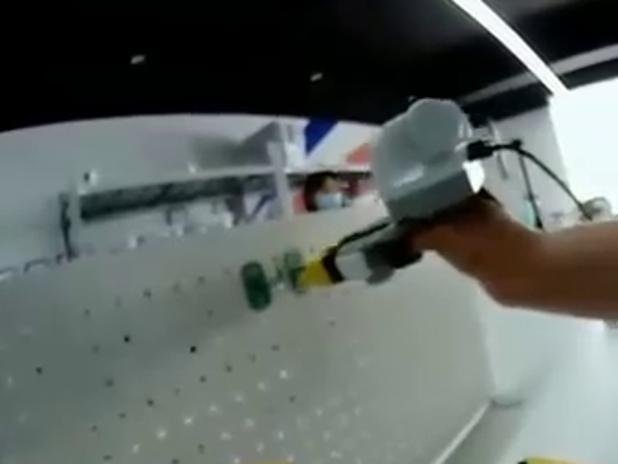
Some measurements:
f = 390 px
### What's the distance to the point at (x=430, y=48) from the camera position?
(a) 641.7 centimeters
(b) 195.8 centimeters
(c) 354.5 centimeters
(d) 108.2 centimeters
c

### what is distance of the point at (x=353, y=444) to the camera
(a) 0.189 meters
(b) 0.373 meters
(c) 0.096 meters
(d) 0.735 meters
b

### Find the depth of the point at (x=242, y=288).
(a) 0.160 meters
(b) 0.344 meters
b

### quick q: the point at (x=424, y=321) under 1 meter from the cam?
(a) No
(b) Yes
b

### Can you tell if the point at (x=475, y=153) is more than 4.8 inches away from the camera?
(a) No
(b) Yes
b

